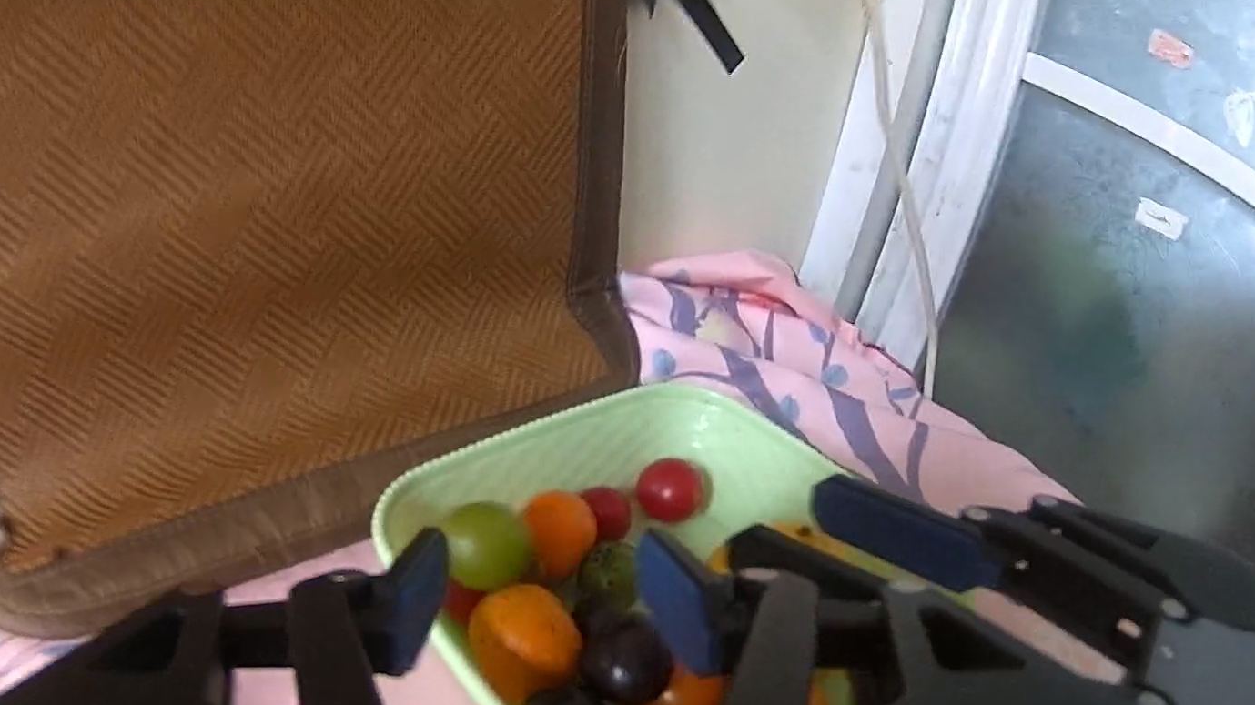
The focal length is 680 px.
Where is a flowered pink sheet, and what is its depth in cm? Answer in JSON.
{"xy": [722, 321], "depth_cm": 42.9}
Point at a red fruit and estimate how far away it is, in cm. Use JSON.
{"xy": [672, 485], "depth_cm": 28.8}
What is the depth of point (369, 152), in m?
0.274
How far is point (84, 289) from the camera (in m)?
0.229
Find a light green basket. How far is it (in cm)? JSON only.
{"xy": [763, 473], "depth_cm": 28.7}
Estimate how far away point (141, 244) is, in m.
0.236
